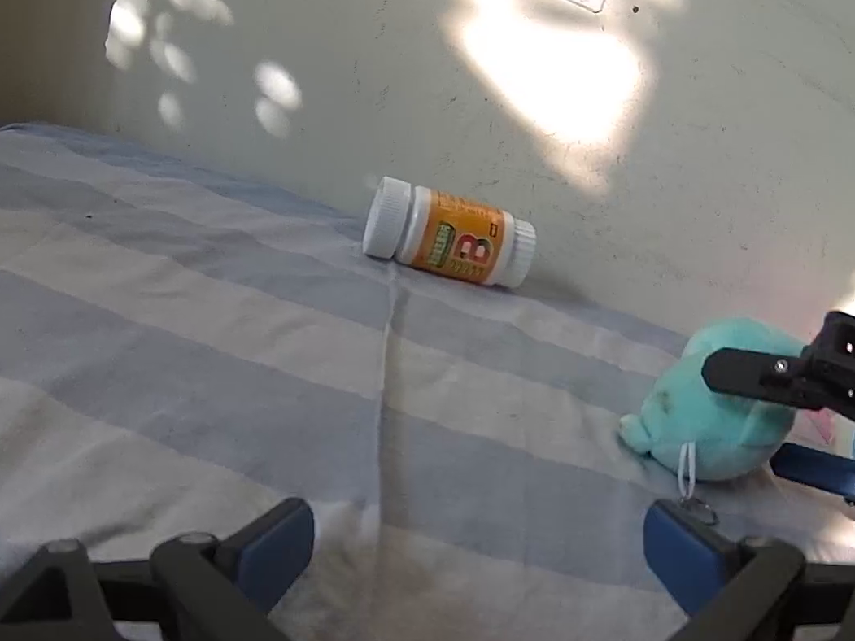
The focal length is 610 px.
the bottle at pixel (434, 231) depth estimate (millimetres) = 369
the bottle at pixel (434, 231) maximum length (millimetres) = 109
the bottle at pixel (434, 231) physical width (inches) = 2.0
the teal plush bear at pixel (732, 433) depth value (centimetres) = 24.1
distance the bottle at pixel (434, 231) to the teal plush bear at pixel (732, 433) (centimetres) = 21.7
